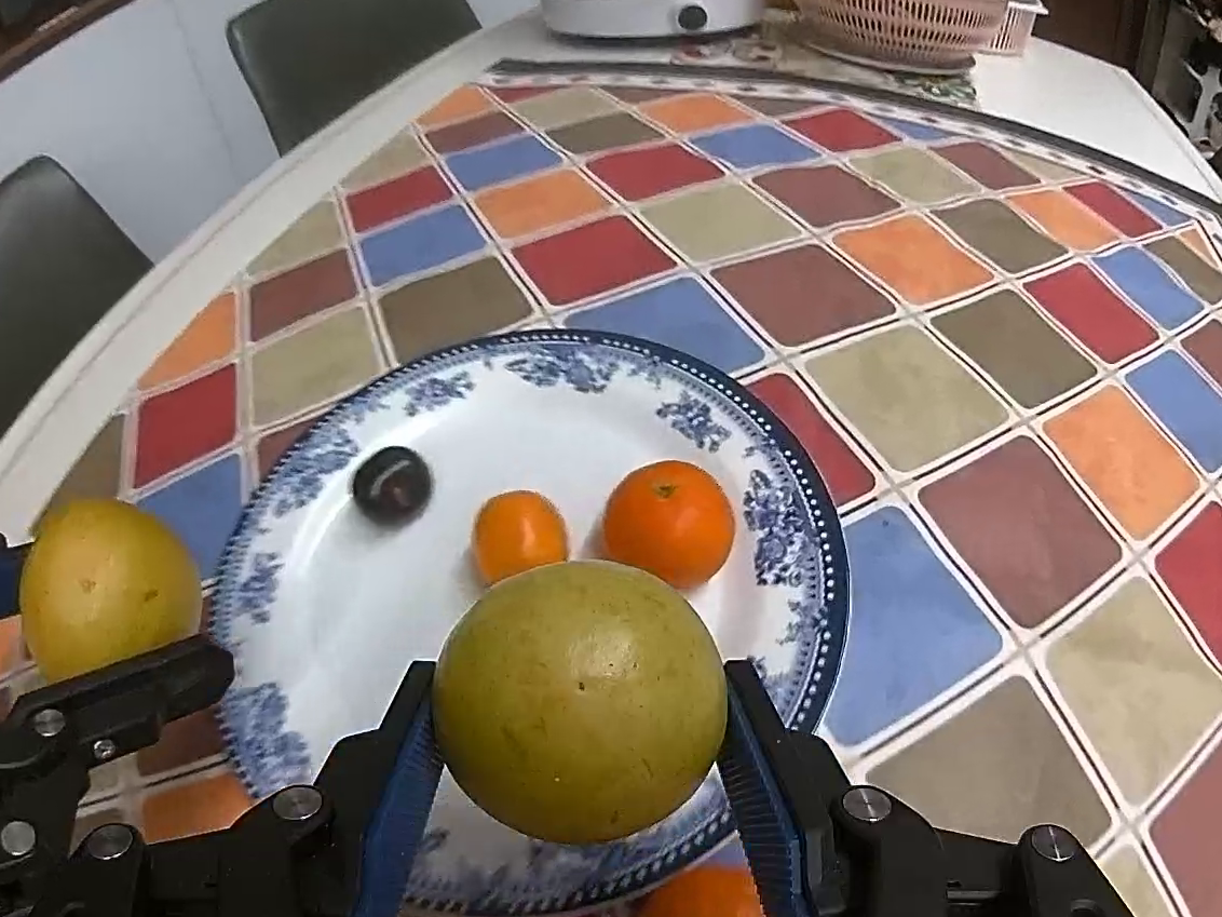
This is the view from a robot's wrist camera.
Prompt: If a hook dragged the blue-patterned plate at [327, 604] horizontally until it lined up with the picture's centre, would it move right or left?
Response: right

Prompt: After turning this image a quarter turn counterclockwise, is the yellow fruit at [111, 584] below or above the green fruit at [579, 691]?
Response: below

Prompt: To give the yellow fruit at [111, 584] more sideways clearance from the green fruit at [579, 691], which way should the yellow fruit at [111, 584] be slid in the image, right or left?
Response: left

Prompt: Which side edge, left or right, would the blue-patterned plate at [327, 604] leave the frame through if it took the longest horizontal path out?
Response: right

